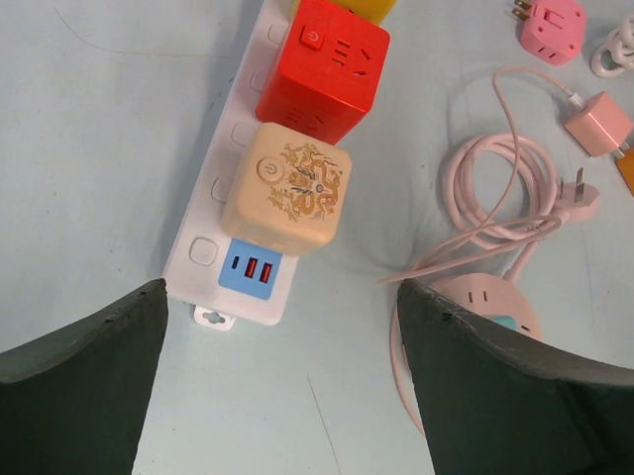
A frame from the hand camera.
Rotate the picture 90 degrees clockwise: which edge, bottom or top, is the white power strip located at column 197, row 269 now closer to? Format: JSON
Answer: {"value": "top"}
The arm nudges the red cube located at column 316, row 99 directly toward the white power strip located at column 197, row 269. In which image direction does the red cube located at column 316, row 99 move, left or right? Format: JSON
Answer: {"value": "left"}
